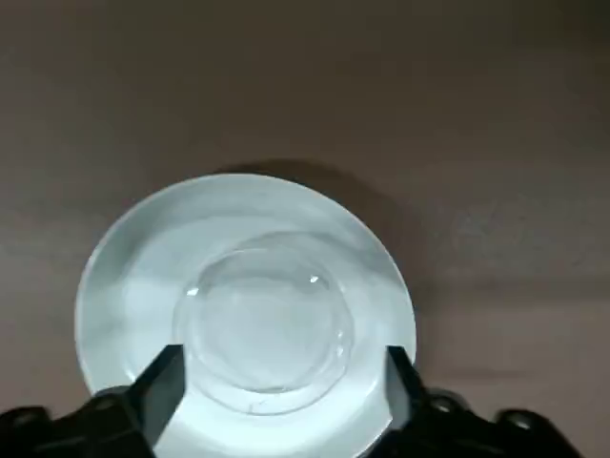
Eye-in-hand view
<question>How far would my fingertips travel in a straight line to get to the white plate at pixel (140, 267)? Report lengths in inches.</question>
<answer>4.0 in</answer>
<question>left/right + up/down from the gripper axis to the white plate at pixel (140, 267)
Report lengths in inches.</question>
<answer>left by 3.3 in and up by 1.0 in</answer>
